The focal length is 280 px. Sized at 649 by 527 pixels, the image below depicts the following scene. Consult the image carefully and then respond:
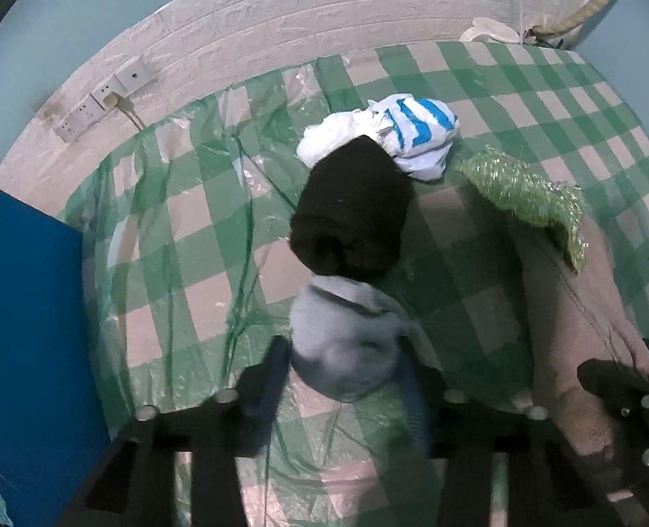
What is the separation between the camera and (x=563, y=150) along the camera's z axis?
0.516ft

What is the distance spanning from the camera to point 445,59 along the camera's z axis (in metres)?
0.177

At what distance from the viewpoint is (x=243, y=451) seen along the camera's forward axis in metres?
0.065

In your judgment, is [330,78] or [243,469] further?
[330,78]

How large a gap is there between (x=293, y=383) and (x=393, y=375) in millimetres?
61

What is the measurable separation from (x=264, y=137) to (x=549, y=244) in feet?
0.615

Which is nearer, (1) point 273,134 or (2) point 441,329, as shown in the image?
(2) point 441,329

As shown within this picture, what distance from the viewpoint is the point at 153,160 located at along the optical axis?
0.594ft

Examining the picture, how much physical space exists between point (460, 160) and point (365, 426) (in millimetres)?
177

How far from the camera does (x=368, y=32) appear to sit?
50.5 cm

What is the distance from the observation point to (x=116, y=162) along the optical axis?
18.4cm

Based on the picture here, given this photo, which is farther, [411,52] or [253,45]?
[253,45]

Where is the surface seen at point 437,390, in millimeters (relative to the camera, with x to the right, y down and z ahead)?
(35, 40, 77)

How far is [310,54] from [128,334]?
2.265 feet

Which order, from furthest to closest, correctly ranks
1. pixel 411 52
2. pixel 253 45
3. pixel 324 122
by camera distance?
pixel 253 45 → pixel 411 52 → pixel 324 122

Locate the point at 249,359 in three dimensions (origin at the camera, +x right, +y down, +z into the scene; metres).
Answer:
(-0.042, 0.053, 0.144)

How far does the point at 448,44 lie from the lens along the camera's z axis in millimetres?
176

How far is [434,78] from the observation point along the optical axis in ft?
0.586

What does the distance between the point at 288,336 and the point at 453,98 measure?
0.210m

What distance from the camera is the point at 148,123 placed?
0.573m

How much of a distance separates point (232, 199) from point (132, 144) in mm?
124

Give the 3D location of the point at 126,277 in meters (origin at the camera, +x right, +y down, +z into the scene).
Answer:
(-0.135, 0.008, 0.156)

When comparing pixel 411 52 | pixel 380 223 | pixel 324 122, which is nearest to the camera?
pixel 380 223
